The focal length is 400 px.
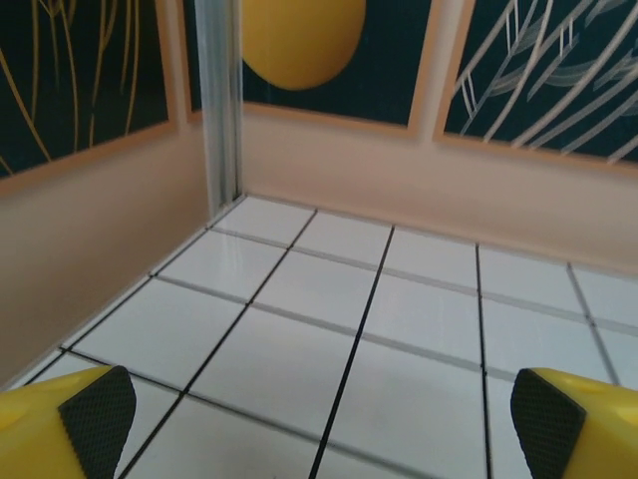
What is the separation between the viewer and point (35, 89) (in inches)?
11.33

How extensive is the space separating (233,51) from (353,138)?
180 millimetres

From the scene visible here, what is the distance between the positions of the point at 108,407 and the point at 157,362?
22.0cm

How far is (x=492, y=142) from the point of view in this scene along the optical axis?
17.63 inches

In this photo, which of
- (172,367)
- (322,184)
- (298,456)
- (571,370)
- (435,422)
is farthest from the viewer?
(322,184)

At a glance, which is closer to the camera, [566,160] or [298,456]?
[298,456]

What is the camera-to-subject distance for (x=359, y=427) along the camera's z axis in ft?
0.836

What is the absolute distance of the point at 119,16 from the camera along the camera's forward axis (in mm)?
343

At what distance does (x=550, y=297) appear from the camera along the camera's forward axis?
15.39 inches

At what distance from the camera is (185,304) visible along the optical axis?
34.3cm

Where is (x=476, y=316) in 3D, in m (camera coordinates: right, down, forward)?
(0.144, 0.068, 0.357)

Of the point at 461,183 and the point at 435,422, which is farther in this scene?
the point at 461,183

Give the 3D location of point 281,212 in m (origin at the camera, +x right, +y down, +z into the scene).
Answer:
(-0.045, -0.038, 0.504)

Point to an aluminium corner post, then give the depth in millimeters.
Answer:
(220,100), 492 millimeters

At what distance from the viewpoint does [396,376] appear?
0.962 ft

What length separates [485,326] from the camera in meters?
0.348

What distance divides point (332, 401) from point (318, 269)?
155 mm

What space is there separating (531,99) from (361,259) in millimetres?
249
